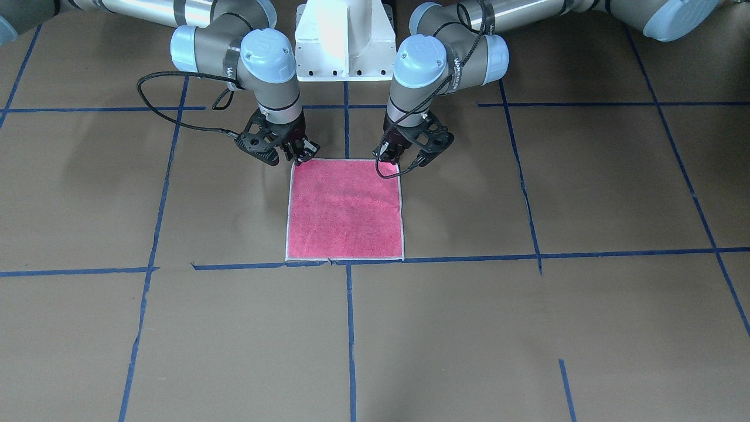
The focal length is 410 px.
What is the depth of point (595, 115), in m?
1.015
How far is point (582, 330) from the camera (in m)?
0.794
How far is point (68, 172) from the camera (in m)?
0.888
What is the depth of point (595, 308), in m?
0.815
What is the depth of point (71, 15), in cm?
107.2
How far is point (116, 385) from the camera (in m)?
0.724
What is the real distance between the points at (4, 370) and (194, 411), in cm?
35.1
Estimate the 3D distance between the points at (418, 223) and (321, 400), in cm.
39.4
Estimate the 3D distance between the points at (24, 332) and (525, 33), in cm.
133.2
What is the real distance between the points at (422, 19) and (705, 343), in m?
0.830
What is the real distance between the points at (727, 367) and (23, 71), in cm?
167.5
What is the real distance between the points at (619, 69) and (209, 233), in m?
1.105
